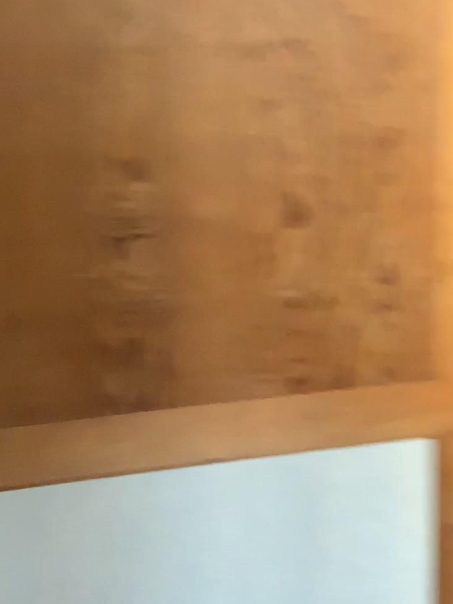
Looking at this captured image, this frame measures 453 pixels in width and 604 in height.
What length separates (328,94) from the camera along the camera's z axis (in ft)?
5.13

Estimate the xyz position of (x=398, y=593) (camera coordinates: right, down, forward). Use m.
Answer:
(0.32, 0.54, 1.86)

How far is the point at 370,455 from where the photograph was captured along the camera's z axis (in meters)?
1.77

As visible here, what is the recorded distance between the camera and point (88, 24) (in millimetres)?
1460

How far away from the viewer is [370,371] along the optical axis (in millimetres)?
1707

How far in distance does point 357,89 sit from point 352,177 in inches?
5.6

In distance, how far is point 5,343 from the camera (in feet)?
5.09

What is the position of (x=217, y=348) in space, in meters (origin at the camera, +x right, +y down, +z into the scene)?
(-0.01, 0.08, 1.64)

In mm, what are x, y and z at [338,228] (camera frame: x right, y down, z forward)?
(185, -122, 1626)

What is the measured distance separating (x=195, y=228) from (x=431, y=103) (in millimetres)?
439

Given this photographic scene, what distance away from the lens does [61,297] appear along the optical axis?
1555 mm

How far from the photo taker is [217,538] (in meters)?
1.75

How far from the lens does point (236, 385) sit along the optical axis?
166cm

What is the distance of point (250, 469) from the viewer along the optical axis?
5.67 ft
